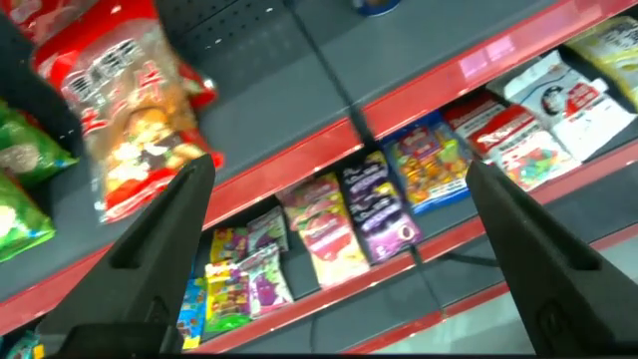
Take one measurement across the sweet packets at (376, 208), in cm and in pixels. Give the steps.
Actual size ~ 12.0 cm
Endpoints: (352, 220), (401, 196)
Apparent size = sqrt((401 - 352)**2 + (220 - 196)**2) = 55 px
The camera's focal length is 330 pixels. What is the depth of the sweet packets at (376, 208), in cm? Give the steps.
Depth = focal length * actual size / apparent size = 330 * 12.0 / 55 = 72.0 cm
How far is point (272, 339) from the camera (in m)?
1.05
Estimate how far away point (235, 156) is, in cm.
38.8
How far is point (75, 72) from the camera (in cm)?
41.4
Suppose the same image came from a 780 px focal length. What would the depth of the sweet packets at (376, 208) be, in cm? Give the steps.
Depth = focal length * actual size / apparent size = 780 * 12.0 / 55 = 170.2 cm
